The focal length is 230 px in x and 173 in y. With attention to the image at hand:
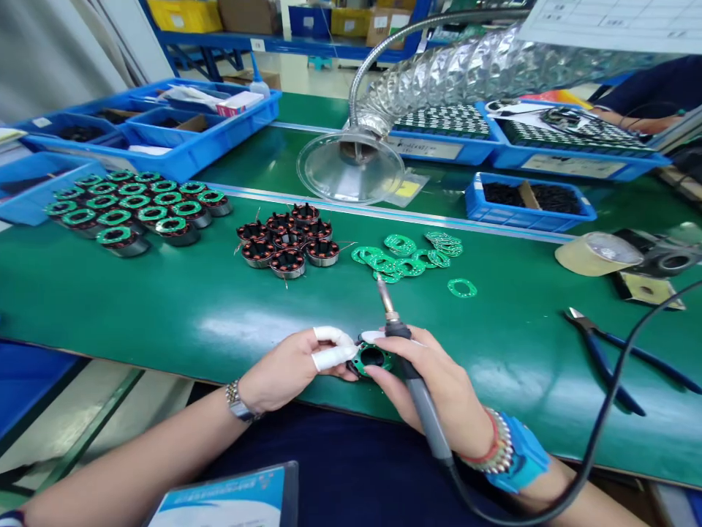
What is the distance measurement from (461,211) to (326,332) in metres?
0.468

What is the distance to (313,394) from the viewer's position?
252 mm

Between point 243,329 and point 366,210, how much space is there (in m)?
0.344

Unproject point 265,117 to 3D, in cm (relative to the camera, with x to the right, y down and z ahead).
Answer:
(-25.1, -56.2, 64.8)

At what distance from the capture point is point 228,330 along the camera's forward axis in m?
0.281

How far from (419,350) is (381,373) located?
2.12 inches

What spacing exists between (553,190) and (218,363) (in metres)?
0.694

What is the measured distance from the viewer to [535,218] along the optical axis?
1.546ft

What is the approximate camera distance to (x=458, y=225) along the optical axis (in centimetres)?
47.0

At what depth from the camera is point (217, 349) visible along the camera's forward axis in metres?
0.265

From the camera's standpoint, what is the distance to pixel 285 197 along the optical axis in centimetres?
42.2

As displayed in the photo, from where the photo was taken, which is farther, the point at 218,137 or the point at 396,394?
the point at 218,137

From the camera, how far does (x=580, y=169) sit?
62.6 cm

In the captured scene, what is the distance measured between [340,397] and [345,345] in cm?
8.6

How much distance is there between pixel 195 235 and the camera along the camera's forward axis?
0.367 metres

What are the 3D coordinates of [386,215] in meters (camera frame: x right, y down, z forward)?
(0.066, -0.125, 0.456)

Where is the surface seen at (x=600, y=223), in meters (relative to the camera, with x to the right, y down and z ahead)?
(0.820, -0.174, 0.828)

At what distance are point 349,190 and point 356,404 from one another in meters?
0.445

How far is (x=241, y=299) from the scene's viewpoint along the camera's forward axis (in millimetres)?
314
